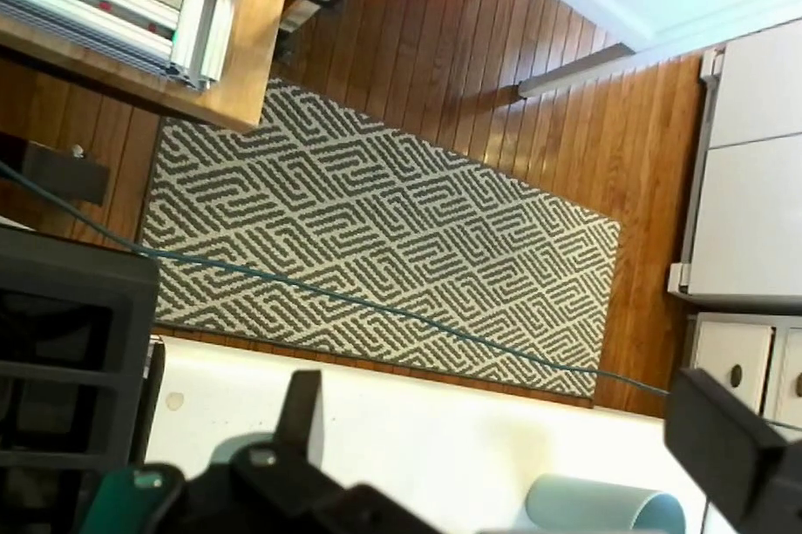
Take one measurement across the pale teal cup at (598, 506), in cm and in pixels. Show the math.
Physical size ≈ 14.1 cm
Opposite edges: (524, 504), (683, 510)
Size in the image = sqrt((683 - 524)^2 + (510 - 504)^2) = 159 px
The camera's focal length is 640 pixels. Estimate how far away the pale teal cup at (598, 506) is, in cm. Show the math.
Distance = focal length * physical size / size in the image = 640 * 14.1 / 159 = 56.8 cm
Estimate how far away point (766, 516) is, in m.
0.091
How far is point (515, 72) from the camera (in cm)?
202.0
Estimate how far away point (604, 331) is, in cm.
233.8
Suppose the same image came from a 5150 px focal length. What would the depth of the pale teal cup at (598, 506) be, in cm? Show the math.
Distance = focal length * physical size / size in the image = 5150 * 14.1 / 159 = 456.7 cm
